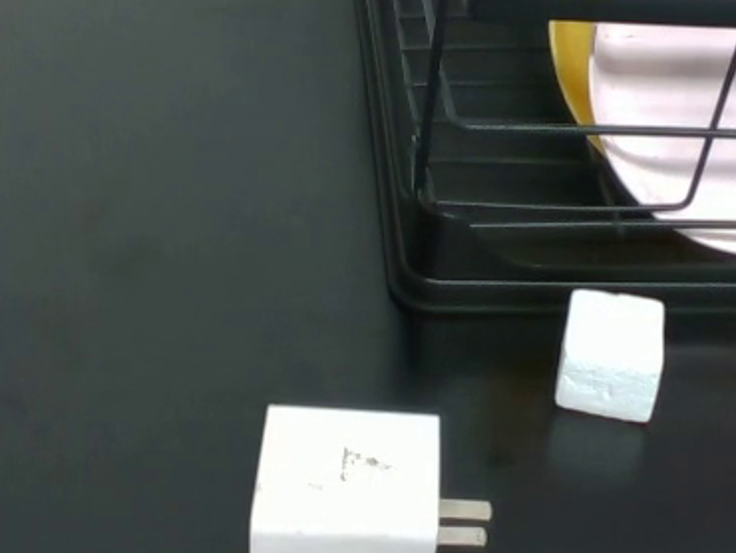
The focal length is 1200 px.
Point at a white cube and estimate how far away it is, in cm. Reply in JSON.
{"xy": [613, 343], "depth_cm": 41.7}
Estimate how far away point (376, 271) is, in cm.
47.1
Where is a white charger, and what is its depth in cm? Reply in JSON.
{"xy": [347, 506], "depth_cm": 34.2}
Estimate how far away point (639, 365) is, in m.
0.412
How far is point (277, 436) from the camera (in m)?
0.356
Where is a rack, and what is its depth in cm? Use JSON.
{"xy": [506, 213], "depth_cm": 48.8}
